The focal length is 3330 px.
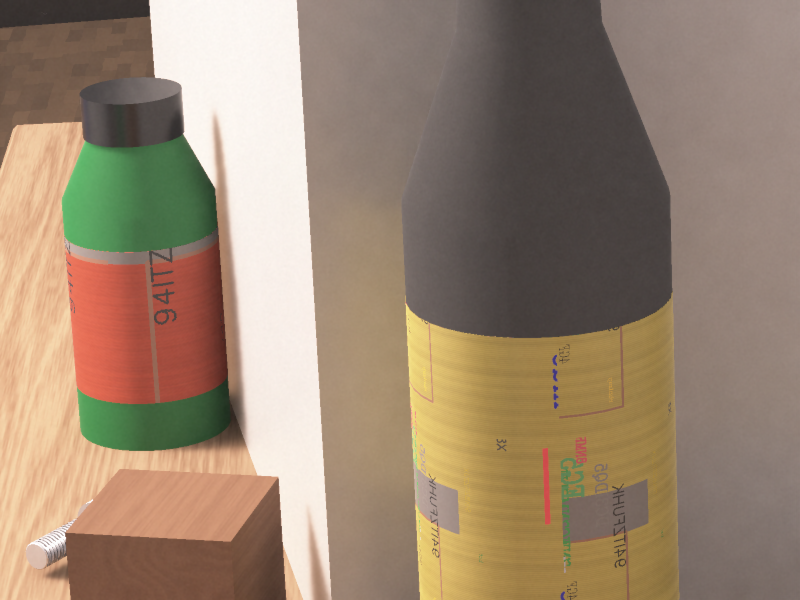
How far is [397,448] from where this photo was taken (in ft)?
2.649

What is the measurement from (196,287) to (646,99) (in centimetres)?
22.5

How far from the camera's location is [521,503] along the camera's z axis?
0.734 meters

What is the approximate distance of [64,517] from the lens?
941mm

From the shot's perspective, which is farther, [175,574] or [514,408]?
[175,574]

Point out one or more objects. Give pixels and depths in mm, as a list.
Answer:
- bottle (144,274): 969 mm

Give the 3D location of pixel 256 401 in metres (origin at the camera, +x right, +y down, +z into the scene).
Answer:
(-0.041, 0.029, 0.947)

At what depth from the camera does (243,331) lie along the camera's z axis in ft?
3.160

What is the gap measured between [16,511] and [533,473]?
0.843ft

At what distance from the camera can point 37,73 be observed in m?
4.158

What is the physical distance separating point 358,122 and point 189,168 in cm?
20.1

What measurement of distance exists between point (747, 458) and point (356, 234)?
11.7cm

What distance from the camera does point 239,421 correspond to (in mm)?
1001

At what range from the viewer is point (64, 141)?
1.311m

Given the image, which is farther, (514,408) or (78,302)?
(78,302)

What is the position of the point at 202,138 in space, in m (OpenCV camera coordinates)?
(-0.061, -0.050, 1.028)

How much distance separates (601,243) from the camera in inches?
28.24

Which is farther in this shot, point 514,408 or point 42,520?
point 42,520
